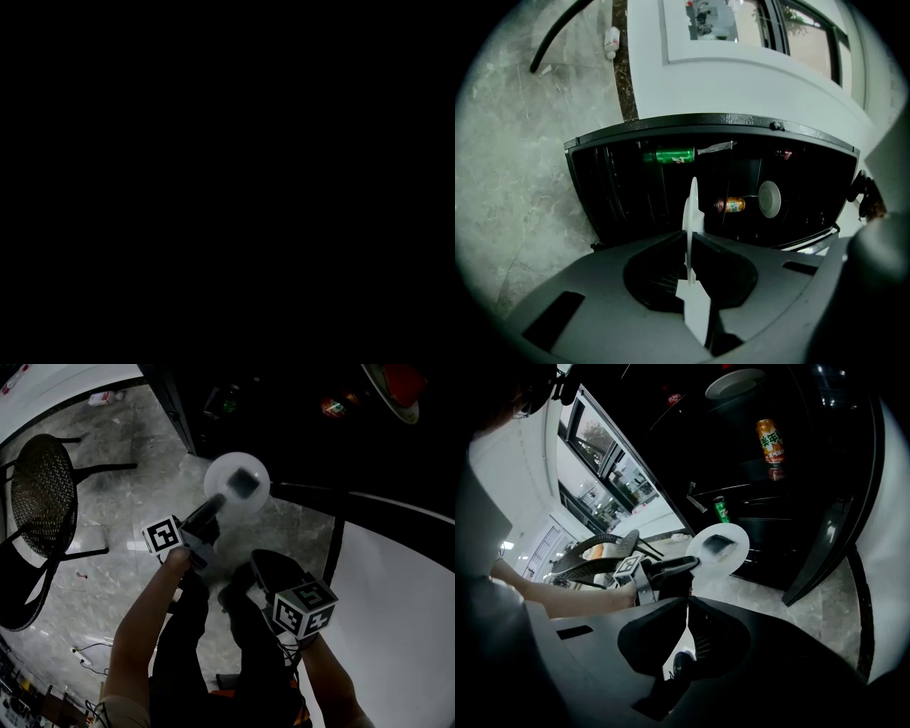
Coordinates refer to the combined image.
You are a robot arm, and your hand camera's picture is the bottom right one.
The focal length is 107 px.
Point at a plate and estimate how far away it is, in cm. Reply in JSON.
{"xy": [732, 555], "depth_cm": 19.9}
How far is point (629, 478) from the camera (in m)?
1.090
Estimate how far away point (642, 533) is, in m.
1.265
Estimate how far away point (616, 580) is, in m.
0.216
